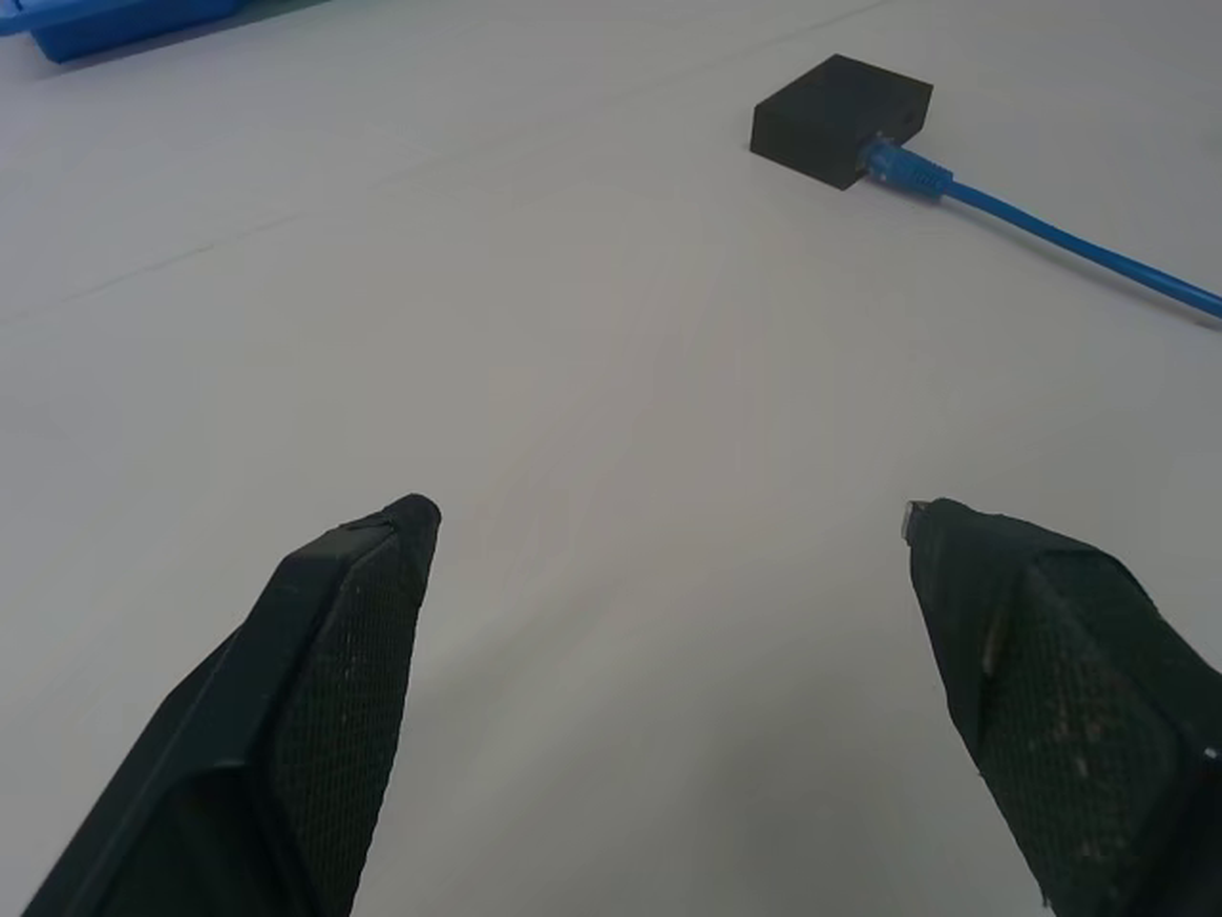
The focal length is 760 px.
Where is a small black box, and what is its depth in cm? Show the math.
Location: (816, 125)
Edges: (769, 99), (904, 142)
Span in pixels = √((904 − 769)² + (142 − 99)²) = 142 px
Actual span ≈ 5.2 cm
Distance = focal length × actual span / span in pixels = 760 × 5.2 / 142 = 27.8 cm
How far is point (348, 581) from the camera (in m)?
0.073
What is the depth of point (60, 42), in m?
0.368
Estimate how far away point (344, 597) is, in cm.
7.2
